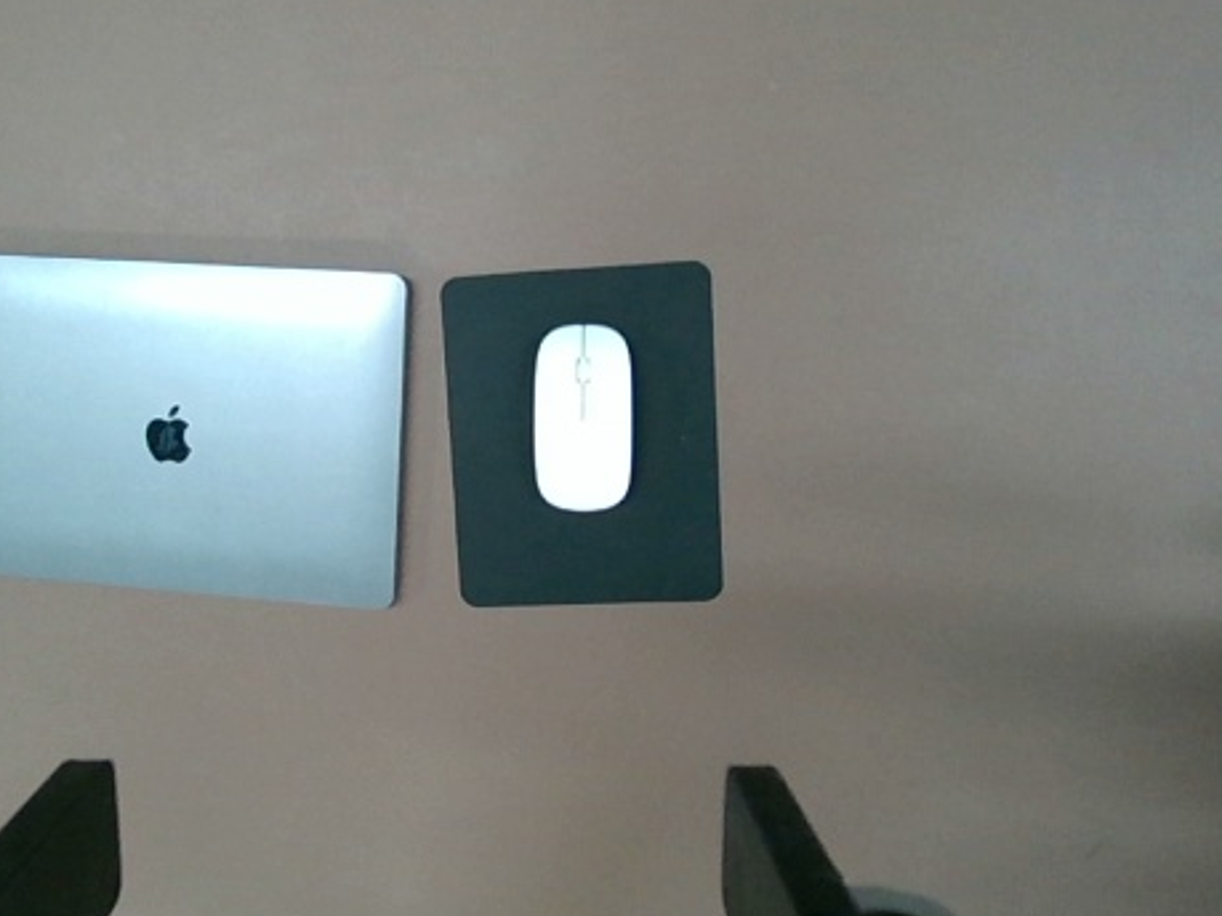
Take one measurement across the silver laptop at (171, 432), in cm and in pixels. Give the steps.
Physical size ≈ 20.9 cm
Edges: (164, 586), (179, 264)
Apparent size = √((179 - 164)² + (586 - 264)²) = 322 px
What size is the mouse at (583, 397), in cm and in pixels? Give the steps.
Physical size ≈ 11.1 cm
Edges: (583, 326), (583, 509)
Apparent size = 509 - 326 = 183 px
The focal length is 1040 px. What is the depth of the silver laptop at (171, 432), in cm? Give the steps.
Distance from the camera = focal length · physical size / apparent size = 1040 · 20.9 / 322 = 67.5 cm
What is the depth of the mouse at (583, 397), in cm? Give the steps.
Distance from the camera = focal length · physical size / apparent size = 1040 · 11.1 / 183 = 63.1 cm
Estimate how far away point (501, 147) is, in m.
0.63
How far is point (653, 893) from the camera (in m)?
0.67
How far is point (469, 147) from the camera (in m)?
0.63
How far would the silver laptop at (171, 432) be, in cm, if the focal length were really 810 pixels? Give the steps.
Distance from the camera = focal length · physical size / apparent size = 810 · 20.9 / 322 = 52.6 cm
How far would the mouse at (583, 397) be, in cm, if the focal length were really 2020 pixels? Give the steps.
Distance from the camera = focal length · physical size / apparent size = 2020 · 11.1 / 183 = 122.5 cm
